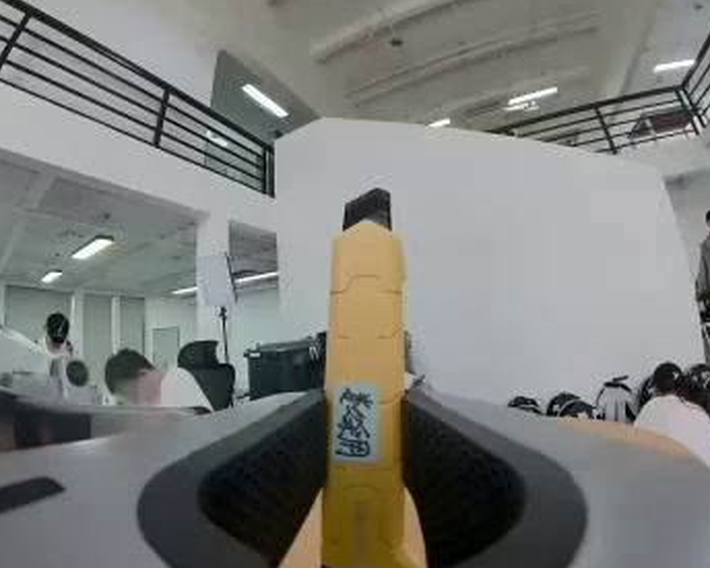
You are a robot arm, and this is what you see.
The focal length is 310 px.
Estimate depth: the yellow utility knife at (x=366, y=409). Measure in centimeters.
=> 11.4
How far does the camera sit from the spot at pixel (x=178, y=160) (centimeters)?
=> 257.3
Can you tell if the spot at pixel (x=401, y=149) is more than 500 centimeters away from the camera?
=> No
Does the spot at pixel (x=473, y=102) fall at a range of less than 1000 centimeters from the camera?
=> Yes
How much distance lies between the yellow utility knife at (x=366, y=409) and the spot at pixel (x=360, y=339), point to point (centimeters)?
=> 2.6
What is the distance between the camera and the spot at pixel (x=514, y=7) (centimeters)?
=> 348.6
